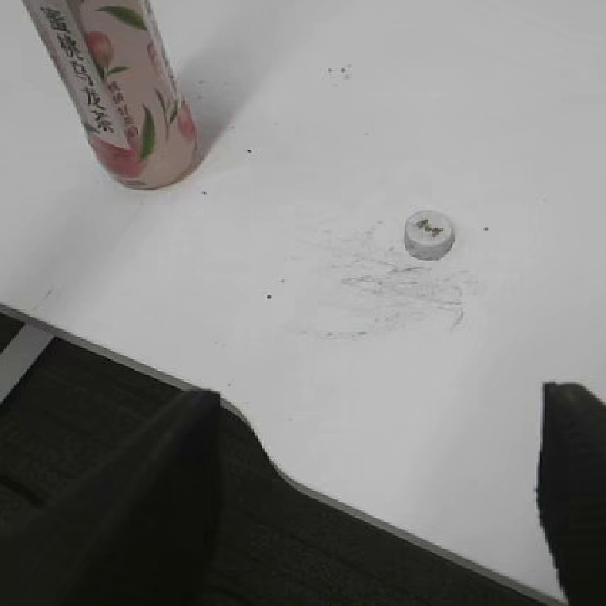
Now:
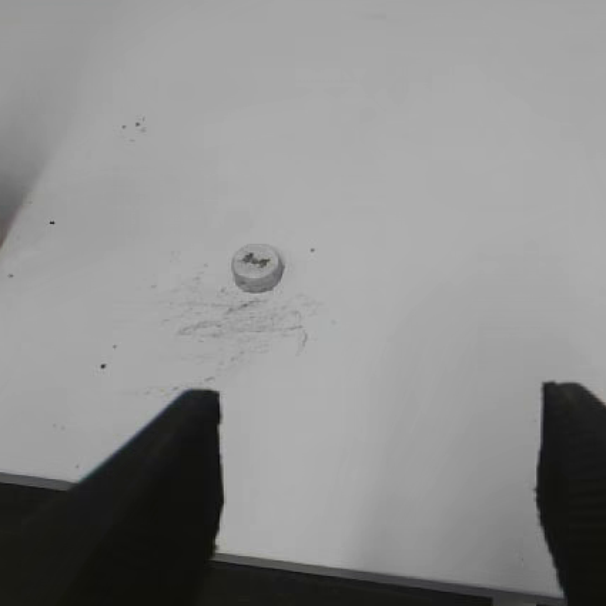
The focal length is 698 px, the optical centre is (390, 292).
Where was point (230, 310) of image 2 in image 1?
[394, 270]
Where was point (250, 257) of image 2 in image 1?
[424, 223]
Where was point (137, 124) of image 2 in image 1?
[343, 70]
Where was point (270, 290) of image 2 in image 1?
[436, 259]
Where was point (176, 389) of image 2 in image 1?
[327, 336]
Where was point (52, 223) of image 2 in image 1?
[249, 151]
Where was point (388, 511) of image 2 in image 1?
[509, 510]
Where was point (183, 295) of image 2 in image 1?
[352, 246]
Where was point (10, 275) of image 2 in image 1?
[203, 193]
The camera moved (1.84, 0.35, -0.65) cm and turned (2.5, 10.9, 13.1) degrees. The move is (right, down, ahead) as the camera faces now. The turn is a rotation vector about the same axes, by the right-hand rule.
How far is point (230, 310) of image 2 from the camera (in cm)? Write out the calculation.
Match in image 1: (394, 270)
Lens distortion: small
Corrected for the turn = (394, 270) rotated by (-2.5, -10.9, -13.1) degrees = (259, 315)
Shift in x = 259 - 230 = 29 px
Pixels from centre = 259 - 390 = -131 px
Depth = (focal length · move right - pixels from centre · move ahead) / shift = (698 · 1.84 - (-131) · (-0.65)) / 29 = (1284.32 - 85.15) / 29 = 1199.17 / 29 = 41.4 cm
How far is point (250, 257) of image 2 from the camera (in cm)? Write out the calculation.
Match in image 1: (424, 223)
Lens distortion: small
Corrected for the turn = (424, 223) rotated by (-2.5, -10.9, -13.1) degrees = (279, 262)
Shift in x = 279 - 250 = 29 px
Pixels from centre = 279 - 390 = -111 px
Depth = (focal length · move right - pixels from centre · move ahead) / shift = (698 · 1.84 - (-111) · (-0.65)) / 29 = (1284.32 - 72.15) / 29 = 1212.17 / 29 = 41.8 cm
